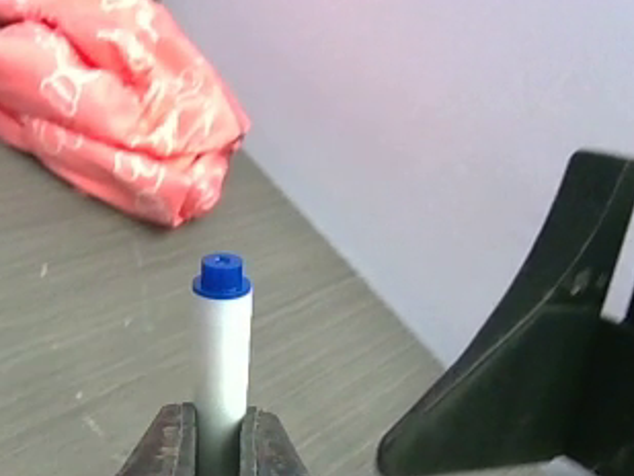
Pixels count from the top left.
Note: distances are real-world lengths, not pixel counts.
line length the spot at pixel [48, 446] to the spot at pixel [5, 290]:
12.8 cm.
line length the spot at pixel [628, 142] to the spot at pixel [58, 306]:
49.2 cm.
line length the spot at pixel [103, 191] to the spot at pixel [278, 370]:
20.5 cm.
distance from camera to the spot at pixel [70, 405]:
50.2 cm.
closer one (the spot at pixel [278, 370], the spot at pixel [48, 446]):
The spot at pixel [48, 446].
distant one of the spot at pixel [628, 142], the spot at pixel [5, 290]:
The spot at pixel [628, 142].
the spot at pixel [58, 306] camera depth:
55.9 cm.
